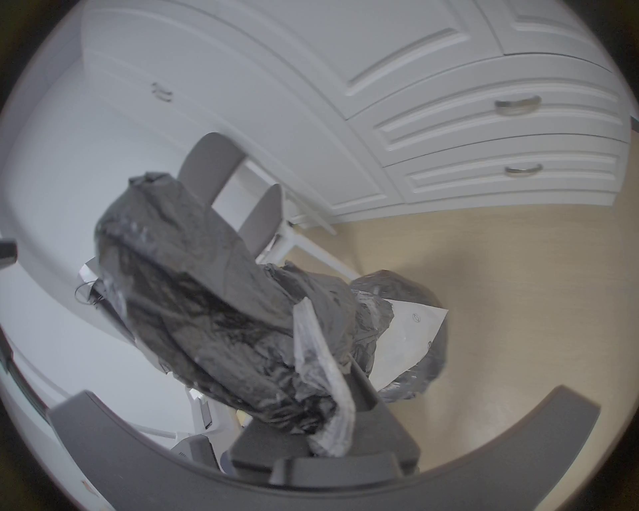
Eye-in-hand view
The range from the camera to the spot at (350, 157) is 19.6 inches.
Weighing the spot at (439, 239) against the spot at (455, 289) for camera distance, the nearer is the spot at (455, 289).
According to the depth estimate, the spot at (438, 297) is 17.8 inches from the camera.
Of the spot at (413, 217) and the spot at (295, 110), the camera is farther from the spot at (413, 217).
